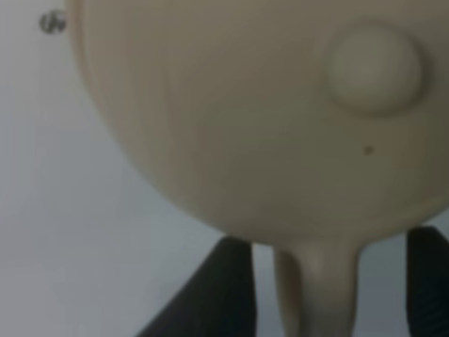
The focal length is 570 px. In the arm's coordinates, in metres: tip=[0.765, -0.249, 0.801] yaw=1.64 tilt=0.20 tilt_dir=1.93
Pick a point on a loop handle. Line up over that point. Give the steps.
Loop handle: pixel (315, 289)
Spot straight below the gripper: (321, 260)
Error right in the picture ≈ -0.005 m
Error up in the picture ≈ 0.008 m (measured in the arm's xy plane; from this camera angle, the point appears below the landing spot)
Picture right, in the arm's axes = (cos(yaw), sin(yaw)) = (cos(1.64), sin(1.64)) = (-0.069, 0.998)
Picture up, in the arm's axes = (-sin(yaw), cos(yaw)) = (-0.998, -0.069)
Move = error right · picture right + error up · picture up = -0.005 · (-0.069, 0.998) + 0.008 · (-0.998, -0.069) = (-0.008, -0.006) m
New position = tip + move = (0.765, -0.249) + (-0.008, -0.006) = (0.757, -0.255) m
Length of the move = √((-0.008)² + (-0.006)²) = 0.010 m
Already lined up (within 0.02 m)? 0.010 < 0.02, so yes
